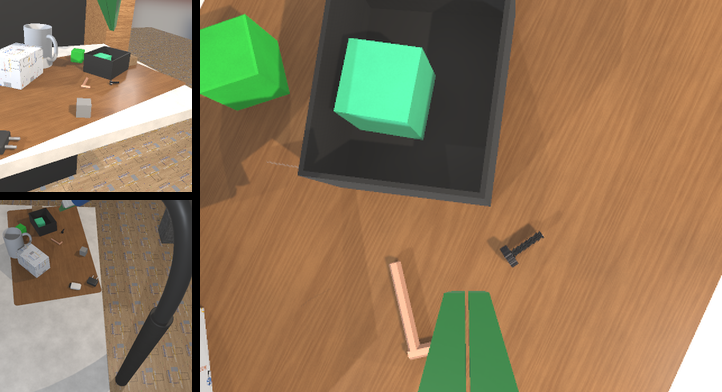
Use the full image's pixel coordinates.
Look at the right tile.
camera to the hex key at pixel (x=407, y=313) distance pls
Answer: 23.5 centimeters
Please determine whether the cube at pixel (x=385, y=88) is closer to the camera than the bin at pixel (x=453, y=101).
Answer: yes
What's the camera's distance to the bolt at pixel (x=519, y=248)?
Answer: 23.0 centimeters
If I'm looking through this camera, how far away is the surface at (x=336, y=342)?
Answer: 24.4 centimeters
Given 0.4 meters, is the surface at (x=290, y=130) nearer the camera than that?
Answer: yes
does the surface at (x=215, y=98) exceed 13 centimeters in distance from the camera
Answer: yes
